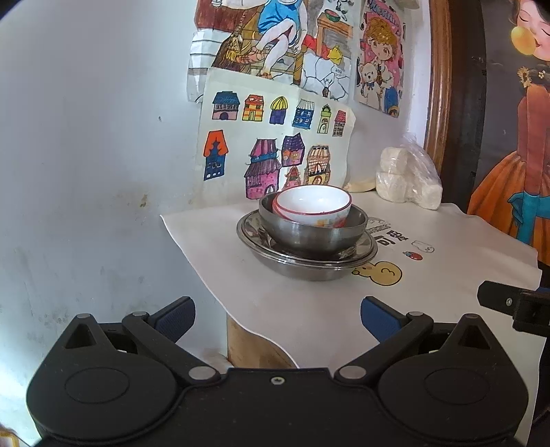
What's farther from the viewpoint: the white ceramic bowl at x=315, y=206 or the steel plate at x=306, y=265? the white ceramic bowl
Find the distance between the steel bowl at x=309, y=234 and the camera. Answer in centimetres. about 24.8 centimetres
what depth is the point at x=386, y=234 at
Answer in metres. about 0.406 metres
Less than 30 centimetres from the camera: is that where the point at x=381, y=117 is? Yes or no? no
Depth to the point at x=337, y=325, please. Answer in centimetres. about 20.2 centimetres
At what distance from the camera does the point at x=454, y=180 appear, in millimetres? about 822 millimetres
